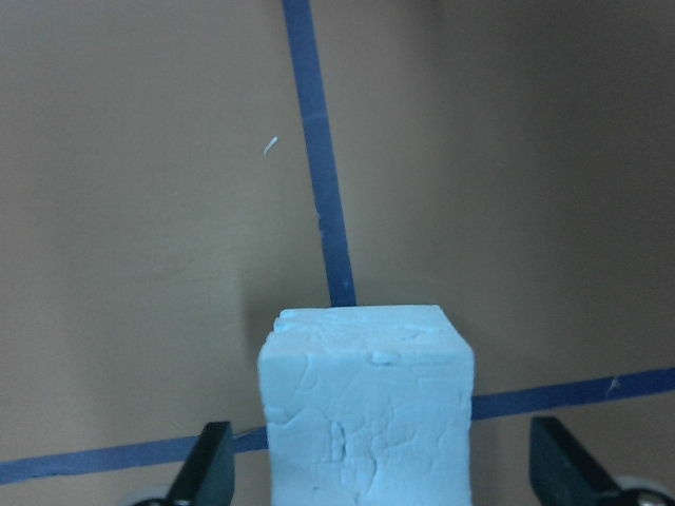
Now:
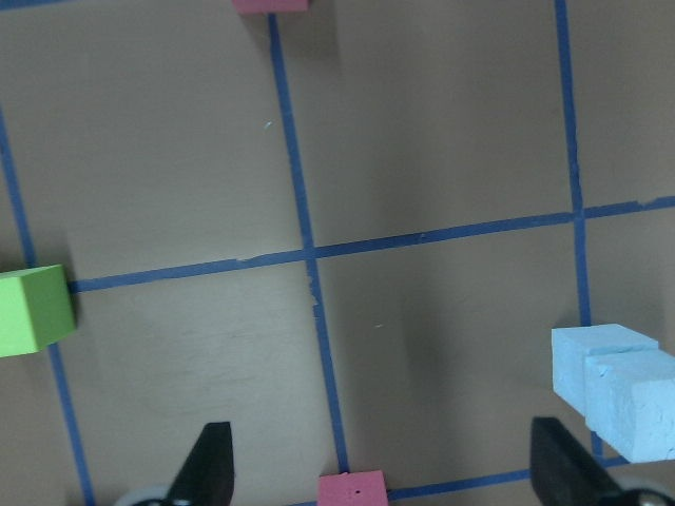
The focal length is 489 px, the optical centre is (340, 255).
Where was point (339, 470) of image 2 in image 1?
out of view
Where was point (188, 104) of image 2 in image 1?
[86, 101]
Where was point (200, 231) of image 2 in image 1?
[124, 377]
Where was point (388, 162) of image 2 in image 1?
[540, 224]
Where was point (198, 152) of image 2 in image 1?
[113, 207]
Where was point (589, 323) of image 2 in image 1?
out of view
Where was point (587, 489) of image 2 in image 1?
on the gripper
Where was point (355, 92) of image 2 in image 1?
[468, 64]
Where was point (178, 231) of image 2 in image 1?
[77, 377]
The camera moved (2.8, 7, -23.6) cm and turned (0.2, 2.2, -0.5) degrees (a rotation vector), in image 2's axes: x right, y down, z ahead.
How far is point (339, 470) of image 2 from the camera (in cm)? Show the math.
Match in image 1: out of view, so can't triangulate
Depth ~ 45.9 cm
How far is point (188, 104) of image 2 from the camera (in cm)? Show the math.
Match in image 1: (86, 101)
Lens distortion: small
Corrected for the turn = (86, 101) rotated by (-0.2, -2.2, 0.5) degrees = (63, 97)
Shift in x = 63 - 188 = -125 px
Pixels from centre = 63 - 340 = -277 px
Depth = (focal length * move right - pixels from centre * move ahead) / shift = (489 * 2.8 - (-277) * (-23.6)) / (-125) = (1369.2 - 6537.2) / (-125) = -5168 / (-125) = 41.3 cm
